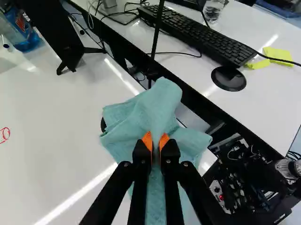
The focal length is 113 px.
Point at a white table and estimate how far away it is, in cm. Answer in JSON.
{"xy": [52, 117], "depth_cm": 25.2}
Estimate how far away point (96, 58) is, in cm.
34.4
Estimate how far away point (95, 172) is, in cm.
20.0
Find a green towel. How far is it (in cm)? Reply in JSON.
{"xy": [162, 105], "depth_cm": 17.5}
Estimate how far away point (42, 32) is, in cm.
17.9
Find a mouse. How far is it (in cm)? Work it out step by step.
Location: (228, 78)
Opposite edges: (211, 76), (246, 81)
Span in the image = sqrt((246 - 211)^2 + (81 - 76)^2) = 35 px
Actual span ≈ 9.0 cm
Depth = focal length * actual span / span in the image = 113 * 9.0 / 35 = 29.1 cm
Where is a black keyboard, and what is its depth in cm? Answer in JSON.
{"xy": [197, 34], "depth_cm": 34.0}
